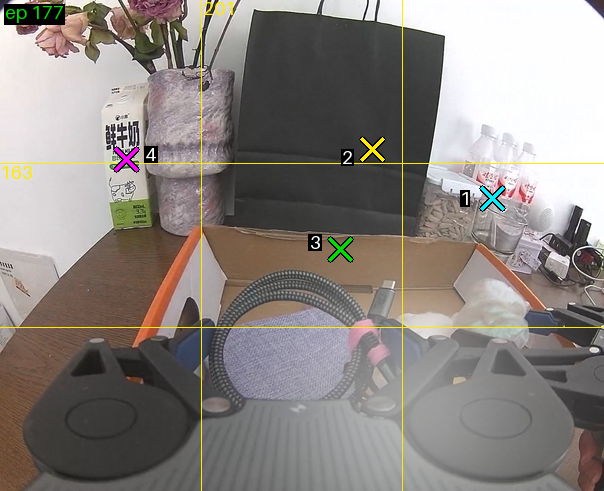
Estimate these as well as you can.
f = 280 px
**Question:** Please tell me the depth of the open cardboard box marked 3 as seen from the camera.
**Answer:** approximately 29.6 cm

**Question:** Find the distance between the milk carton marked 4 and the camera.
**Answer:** approximately 35.6 cm

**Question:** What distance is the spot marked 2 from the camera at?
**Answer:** approximately 34.1 cm

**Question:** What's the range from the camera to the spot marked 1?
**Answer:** approximately 36.4 cm

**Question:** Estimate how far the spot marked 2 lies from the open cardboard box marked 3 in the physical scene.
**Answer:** approximately 14.9 cm

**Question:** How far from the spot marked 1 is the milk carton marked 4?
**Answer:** approximately 57.3 cm

